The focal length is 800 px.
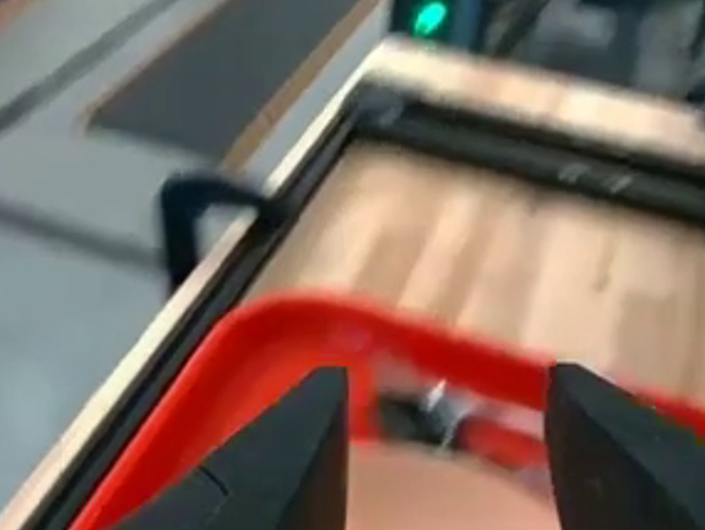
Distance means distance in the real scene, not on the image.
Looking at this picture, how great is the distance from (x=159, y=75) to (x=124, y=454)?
2171 millimetres

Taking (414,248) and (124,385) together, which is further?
(414,248)

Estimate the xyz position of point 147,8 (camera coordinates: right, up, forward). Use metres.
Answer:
(-0.706, 0.882, 2.784)

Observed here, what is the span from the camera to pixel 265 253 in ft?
1.90

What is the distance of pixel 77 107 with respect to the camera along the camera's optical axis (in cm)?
230.3

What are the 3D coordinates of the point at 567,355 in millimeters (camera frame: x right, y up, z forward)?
(143, -60, 527)

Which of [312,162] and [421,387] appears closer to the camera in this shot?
[421,387]

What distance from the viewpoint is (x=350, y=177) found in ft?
2.18

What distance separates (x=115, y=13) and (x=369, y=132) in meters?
2.33

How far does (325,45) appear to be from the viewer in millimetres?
2601

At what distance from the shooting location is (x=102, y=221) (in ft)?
6.35

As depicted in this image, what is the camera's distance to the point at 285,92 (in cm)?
237.5

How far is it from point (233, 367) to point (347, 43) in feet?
7.41

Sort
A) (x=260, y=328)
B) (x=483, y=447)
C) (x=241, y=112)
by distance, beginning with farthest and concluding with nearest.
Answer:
(x=241, y=112) → (x=260, y=328) → (x=483, y=447)

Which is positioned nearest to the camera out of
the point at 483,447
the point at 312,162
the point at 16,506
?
the point at 16,506

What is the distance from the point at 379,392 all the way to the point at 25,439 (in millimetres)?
1184

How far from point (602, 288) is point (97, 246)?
1.50 m

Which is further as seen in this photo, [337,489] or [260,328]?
[260,328]

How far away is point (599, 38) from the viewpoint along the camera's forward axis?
2.47m

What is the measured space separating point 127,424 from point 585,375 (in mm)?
392

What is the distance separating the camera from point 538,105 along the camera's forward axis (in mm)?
751

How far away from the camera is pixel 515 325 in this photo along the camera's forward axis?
1.788ft

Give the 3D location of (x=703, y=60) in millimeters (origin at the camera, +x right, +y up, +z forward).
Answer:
(1074, 624, 2400)
